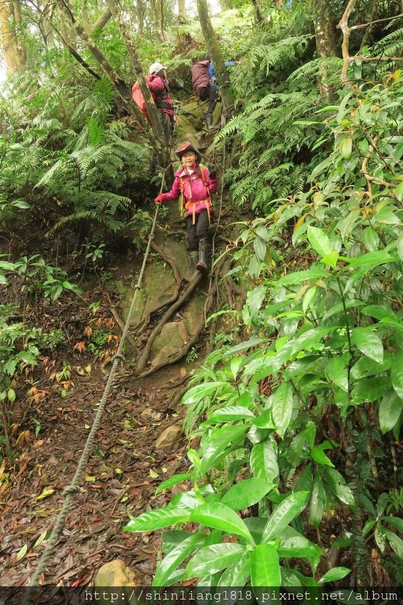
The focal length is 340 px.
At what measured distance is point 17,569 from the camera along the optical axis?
2.68 metres

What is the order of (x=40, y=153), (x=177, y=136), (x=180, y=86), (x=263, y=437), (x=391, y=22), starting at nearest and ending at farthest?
1. (x=263, y=437)
2. (x=391, y=22)
3. (x=40, y=153)
4. (x=177, y=136)
5. (x=180, y=86)

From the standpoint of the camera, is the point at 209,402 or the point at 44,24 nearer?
the point at 209,402

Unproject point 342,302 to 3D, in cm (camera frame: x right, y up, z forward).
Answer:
(53, 0, 129)

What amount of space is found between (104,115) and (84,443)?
18.1ft

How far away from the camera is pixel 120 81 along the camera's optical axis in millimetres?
6020

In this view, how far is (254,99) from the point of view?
219 inches

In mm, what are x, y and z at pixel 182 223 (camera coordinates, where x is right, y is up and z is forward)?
(-348, 1462, 6328)

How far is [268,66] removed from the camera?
4758mm

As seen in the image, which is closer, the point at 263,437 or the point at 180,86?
the point at 263,437

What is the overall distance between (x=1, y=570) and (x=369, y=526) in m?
2.83

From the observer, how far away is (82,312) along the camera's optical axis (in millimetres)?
5285

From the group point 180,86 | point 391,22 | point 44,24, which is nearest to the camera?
point 391,22

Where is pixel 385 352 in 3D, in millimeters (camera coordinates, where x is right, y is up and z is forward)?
(666, -180, 1243)

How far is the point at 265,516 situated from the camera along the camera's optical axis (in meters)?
1.40

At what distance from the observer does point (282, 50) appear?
4.80 metres

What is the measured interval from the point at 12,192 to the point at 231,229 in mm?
3474

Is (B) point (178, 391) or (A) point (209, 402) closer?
(A) point (209, 402)

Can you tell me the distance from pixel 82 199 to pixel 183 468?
4.21 meters

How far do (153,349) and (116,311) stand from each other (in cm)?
92

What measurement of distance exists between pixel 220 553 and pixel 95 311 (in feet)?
15.4

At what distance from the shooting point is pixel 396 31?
153 inches

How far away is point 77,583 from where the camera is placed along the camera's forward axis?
2.43 metres
